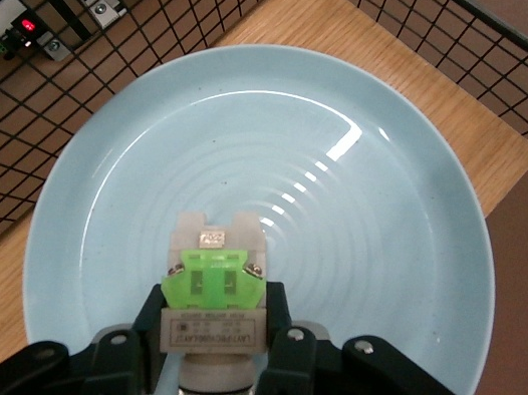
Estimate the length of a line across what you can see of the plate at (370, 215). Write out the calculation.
Actual size: about 17.9 cm
Opposite edges: (46, 184), (487, 233)
Apparent size = sqrt((487 - 46)^2 + (233 - 184)^2) = 444 px
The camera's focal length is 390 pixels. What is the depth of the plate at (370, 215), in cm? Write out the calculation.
Depth = focal length * actual size / apparent size = 390 * 17.9 / 444 = 15.7 cm
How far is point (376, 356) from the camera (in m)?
0.104
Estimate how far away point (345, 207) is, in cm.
17.5
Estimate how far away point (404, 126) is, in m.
0.168
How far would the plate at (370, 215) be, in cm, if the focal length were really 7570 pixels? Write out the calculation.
Depth = focal length * actual size / apparent size = 7570 * 17.9 / 444 = 305.2 cm
